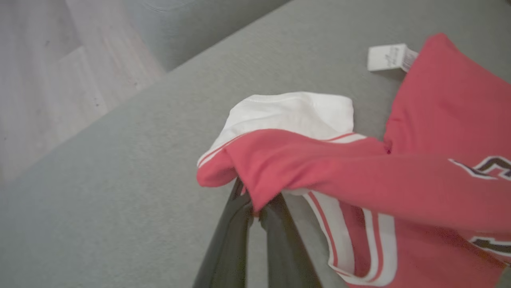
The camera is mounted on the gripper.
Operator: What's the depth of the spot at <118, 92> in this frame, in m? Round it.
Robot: 0.72 meters.
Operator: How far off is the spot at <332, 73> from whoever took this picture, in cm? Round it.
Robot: 23 centimeters.
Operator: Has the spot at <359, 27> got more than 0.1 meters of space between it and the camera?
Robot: Yes.
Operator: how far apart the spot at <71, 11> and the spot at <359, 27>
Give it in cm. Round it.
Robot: 132 centimeters.
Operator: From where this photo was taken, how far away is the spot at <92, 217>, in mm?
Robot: 211 millimeters.
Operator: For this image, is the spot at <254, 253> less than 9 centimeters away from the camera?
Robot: No.
